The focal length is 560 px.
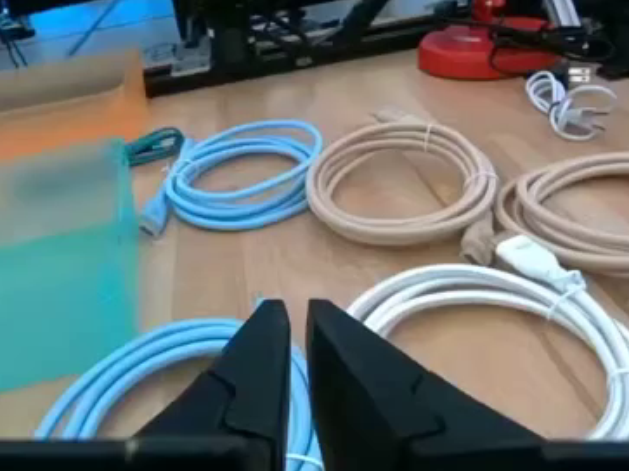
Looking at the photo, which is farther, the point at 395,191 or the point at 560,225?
the point at 395,191

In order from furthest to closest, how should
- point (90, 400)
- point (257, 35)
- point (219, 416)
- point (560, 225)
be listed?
point (257, 35)
point (560, 225)
point (90, 400)
point (219, 416)

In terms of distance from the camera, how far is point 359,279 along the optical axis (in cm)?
34.0

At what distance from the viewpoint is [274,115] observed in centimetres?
58.6

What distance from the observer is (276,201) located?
41.0 centimetres

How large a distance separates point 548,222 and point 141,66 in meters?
0.512

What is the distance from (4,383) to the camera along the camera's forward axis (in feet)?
0.943

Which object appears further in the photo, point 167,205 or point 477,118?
point 477,118

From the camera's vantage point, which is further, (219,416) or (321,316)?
(321,316)

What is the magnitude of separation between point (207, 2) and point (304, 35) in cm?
13.3

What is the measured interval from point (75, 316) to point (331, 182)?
0.223 metres

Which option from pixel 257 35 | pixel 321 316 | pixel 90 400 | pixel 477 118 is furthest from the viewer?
pixel 257 35

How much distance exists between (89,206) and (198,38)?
1.539ft

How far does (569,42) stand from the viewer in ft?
1.909

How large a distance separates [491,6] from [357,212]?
351 millimetres

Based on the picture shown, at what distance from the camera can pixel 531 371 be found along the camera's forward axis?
27.2cm

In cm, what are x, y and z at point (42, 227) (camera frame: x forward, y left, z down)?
(43.4, 22.2, -0.6)

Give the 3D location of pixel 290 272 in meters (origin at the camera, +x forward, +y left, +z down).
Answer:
(0.353, 0.016, 0.023)

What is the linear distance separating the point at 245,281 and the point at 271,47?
46.7 centimetres

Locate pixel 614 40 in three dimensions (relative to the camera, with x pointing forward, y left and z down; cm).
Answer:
(75.7, -37.6, -24.8)

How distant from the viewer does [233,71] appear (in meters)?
0.703

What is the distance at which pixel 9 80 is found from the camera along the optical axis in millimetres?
679

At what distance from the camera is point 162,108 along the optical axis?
65.4cm
